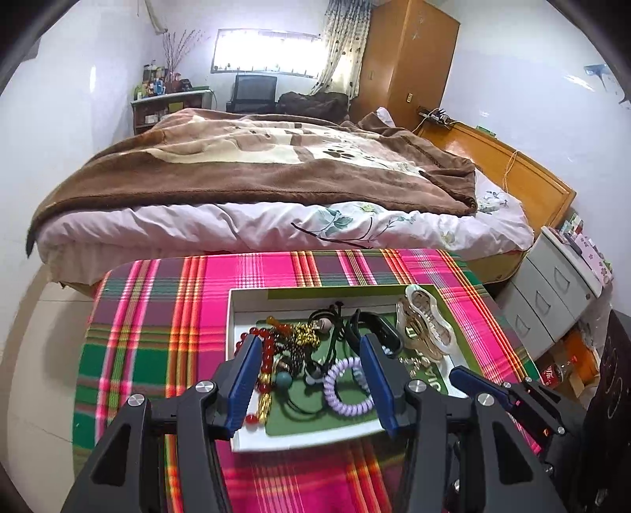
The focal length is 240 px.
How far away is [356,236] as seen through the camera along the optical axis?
527 mm

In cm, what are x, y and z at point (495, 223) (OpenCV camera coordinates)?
(73.9, -21.1, 76.0)

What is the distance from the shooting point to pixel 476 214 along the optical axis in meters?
0.783

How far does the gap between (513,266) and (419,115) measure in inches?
62.40

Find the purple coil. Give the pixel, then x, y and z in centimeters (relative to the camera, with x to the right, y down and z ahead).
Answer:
(347, 388), at (3.2, 10.2, 20.3)

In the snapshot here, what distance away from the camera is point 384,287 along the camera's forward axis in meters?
0.262

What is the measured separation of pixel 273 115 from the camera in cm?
140.7

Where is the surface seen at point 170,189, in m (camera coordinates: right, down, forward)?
(-0.325, -0.197, 0.458)

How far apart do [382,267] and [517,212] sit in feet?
3.514

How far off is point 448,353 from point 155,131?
1.028 m

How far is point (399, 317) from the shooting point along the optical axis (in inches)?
10.10

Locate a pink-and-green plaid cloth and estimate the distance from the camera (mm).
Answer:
[157, 336], 202 mm

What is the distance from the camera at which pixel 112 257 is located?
392 mm

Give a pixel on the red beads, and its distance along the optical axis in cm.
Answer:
[268,351], 20.2 cm

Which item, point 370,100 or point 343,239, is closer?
point 343,239

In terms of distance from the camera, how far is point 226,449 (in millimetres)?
145

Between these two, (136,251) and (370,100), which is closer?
(136,251)

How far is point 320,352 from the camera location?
8.94 inches

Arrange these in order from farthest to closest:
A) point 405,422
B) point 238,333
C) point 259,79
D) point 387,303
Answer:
point 259,79, point 387,303, point 238,333, point 405,422

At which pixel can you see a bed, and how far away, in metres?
(275,189), 0.551 metres

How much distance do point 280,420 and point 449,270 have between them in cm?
35.4
